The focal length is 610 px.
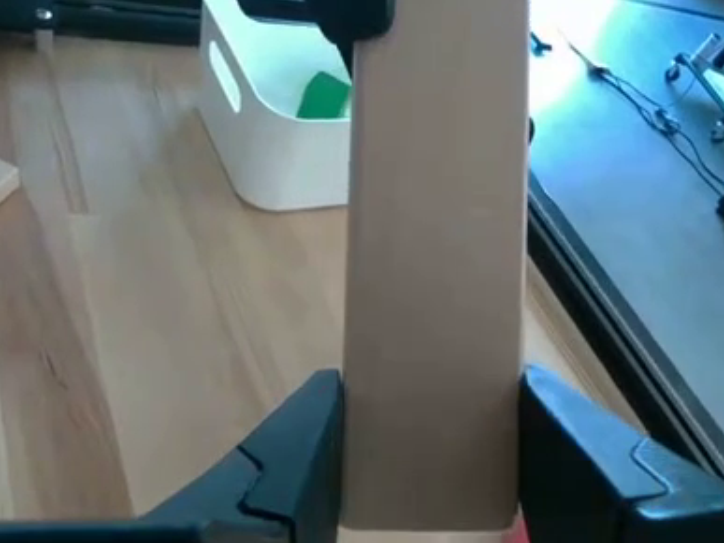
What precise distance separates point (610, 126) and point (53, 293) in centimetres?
285.1

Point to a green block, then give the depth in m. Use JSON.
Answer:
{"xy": [320, 90], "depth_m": 0.471}

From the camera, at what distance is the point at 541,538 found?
78 millimetres

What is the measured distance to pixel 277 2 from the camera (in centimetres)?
56.3

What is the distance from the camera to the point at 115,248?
0.346 meters

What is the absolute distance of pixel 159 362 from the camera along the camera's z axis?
1.026 feet

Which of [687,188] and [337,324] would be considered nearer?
[337,324]

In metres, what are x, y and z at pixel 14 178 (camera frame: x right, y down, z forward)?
(-0.193, -0.051, 0.339)

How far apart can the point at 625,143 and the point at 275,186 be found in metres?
2.675

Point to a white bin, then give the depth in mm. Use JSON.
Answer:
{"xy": [268, 139], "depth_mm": 362}

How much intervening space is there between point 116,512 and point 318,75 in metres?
0.337

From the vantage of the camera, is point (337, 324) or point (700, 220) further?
point (700, 220)

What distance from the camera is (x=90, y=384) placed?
11.48 inches

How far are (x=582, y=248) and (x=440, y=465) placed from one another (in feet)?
6.920

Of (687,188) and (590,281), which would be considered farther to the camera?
(687,188)

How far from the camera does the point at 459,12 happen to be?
10.8cm

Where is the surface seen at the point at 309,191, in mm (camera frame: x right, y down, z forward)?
(-35, -52, 405)

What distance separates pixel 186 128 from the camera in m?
0.432

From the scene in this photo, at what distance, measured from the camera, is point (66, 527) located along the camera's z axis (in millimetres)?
36
